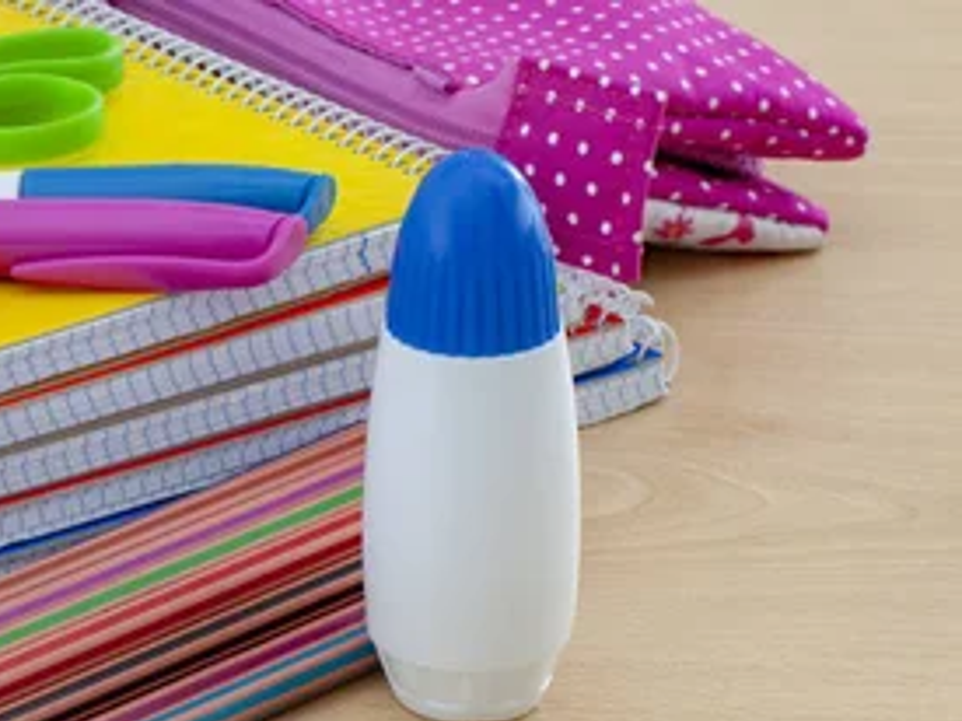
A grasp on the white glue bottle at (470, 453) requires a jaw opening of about 3 cm.
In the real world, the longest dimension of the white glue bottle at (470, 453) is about 8 cm.
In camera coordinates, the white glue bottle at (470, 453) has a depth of 67 cm.
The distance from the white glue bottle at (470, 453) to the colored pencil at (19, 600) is 8 cm.
